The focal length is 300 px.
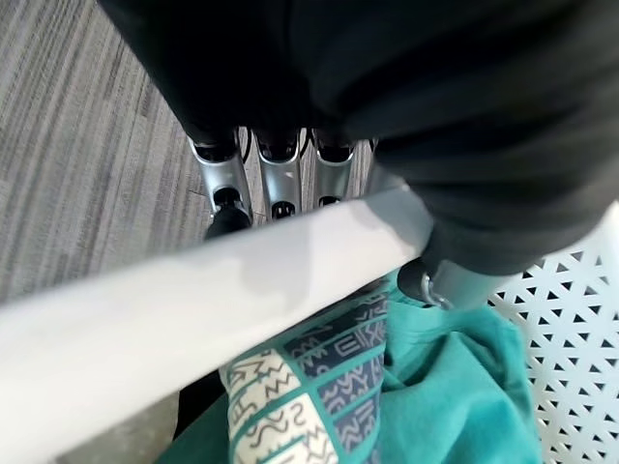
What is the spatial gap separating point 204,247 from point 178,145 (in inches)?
26.02

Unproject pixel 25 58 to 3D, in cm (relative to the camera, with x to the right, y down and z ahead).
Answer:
(-49.4, -32.6, 50.7)

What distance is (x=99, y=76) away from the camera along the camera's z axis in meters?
0.569

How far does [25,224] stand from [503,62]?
667mm

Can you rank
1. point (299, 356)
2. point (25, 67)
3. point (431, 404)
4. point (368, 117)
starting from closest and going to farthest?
point (368, 117) < point (299, 356) < point (431, 404) < point (25, 67)

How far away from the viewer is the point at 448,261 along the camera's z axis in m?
0.089

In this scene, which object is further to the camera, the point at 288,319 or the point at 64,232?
the point at 64,232

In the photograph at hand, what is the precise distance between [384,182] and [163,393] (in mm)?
80

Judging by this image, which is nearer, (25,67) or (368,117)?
(368,117)

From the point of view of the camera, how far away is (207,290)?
68 mm

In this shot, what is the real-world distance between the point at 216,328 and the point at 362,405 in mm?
51

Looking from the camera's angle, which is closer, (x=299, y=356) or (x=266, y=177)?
(x=299, y=356)

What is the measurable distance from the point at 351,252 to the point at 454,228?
0.027 meters

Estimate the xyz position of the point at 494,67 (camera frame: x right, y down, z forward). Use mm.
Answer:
(26, -27, 44)

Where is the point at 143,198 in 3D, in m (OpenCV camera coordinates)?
(-0.335, -0.099, 0.592)

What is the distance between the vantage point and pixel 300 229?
0.260ft

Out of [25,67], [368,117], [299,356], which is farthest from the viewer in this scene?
[25,67]

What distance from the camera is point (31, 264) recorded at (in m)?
0.488

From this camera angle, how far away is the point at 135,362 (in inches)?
2.37

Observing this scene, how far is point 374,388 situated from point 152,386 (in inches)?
2.57

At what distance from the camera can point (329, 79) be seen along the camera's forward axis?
61 mm

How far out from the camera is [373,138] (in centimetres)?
7.5

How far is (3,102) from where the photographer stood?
1.593 feet
